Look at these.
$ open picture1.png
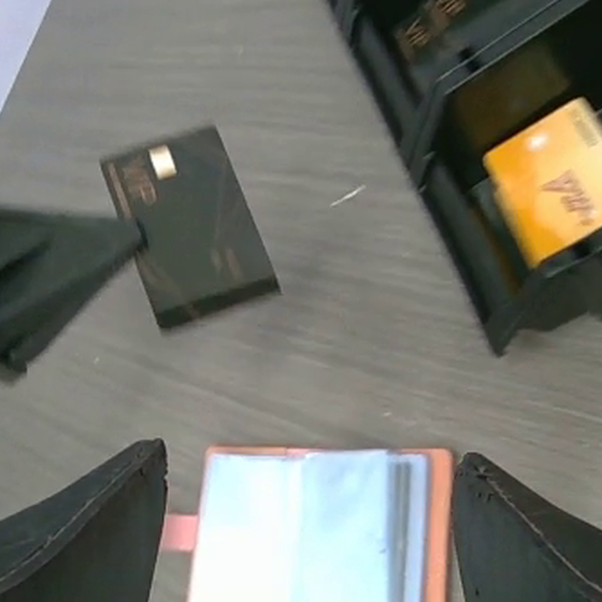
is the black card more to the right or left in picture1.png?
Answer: left
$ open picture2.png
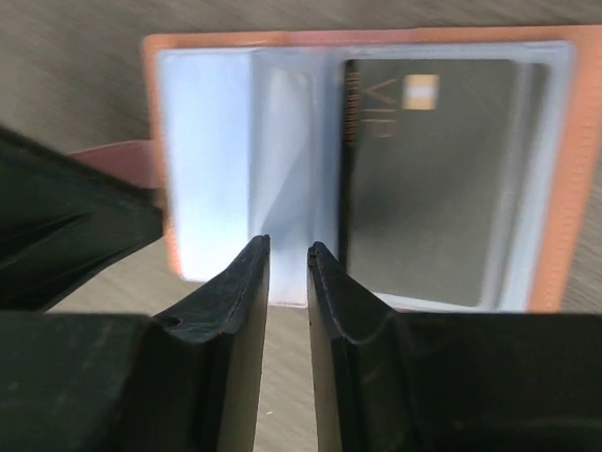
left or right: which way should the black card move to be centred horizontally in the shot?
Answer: left
